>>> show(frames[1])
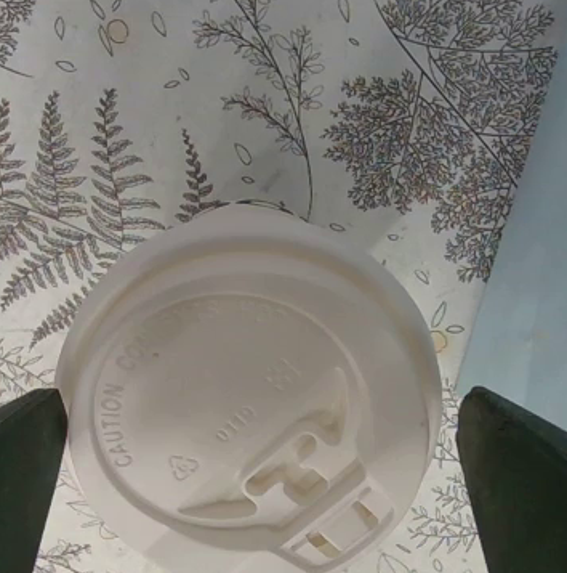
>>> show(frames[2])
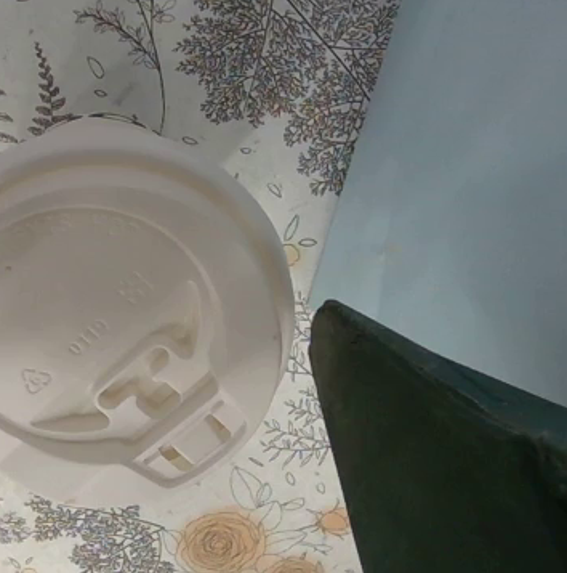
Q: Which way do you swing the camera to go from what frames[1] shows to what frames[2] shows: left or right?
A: right
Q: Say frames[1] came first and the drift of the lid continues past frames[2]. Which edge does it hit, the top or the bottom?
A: the top
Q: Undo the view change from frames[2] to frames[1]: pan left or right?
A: right
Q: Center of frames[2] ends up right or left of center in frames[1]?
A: right
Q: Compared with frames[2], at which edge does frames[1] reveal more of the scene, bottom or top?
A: top
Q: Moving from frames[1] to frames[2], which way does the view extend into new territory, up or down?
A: down
